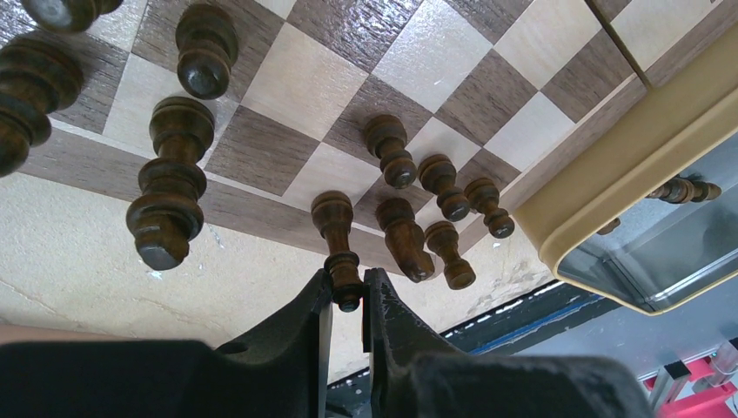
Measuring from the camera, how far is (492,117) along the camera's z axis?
0.146m

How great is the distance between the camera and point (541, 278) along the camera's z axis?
31.7 centimetres

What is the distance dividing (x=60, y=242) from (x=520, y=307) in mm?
336

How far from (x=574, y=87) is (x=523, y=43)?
3.4cm

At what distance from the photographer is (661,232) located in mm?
291

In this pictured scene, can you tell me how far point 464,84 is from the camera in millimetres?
132

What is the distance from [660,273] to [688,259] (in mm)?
20

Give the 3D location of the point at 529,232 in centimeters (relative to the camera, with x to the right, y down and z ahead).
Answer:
(7.9, 1.0, 19.1)

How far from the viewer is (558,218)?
0.178m

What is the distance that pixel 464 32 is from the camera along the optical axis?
119 millimetres

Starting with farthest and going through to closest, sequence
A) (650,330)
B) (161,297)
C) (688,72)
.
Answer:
(650,330) > (161,297) > (688,72)

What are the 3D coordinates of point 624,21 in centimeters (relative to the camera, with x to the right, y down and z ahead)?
(8.8, -6.7, 13.0)

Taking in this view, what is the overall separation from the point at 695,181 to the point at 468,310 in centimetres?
18.8

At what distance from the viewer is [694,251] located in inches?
10.88

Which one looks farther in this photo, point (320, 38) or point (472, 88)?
point (472, 88)

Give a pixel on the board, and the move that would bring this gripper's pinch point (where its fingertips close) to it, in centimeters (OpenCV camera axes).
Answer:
(305, 78), offset (-1.4, -6.7, -3.2)

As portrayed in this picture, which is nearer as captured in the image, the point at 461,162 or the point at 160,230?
the point at 160,230

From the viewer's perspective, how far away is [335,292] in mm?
123
